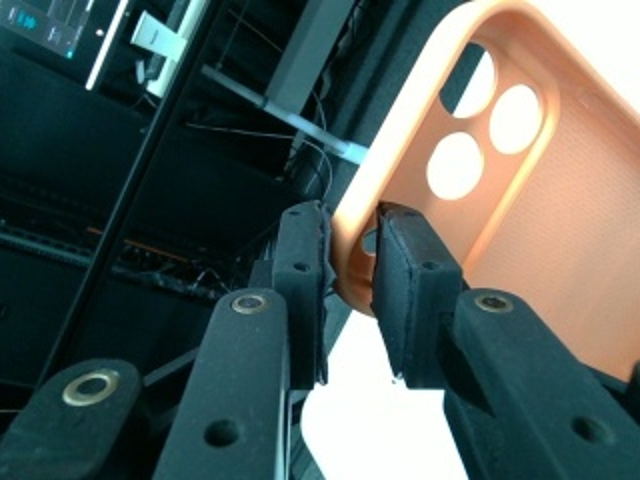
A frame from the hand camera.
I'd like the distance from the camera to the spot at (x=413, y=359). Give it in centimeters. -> around 7.8 cm
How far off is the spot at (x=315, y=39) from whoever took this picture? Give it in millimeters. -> around 1446 mm
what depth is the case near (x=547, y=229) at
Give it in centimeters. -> around 11.7 cm
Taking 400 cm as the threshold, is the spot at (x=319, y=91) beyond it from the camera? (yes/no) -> no
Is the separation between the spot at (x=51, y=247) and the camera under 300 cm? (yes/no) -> yes
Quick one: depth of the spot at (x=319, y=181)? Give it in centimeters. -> around 170.6 cm
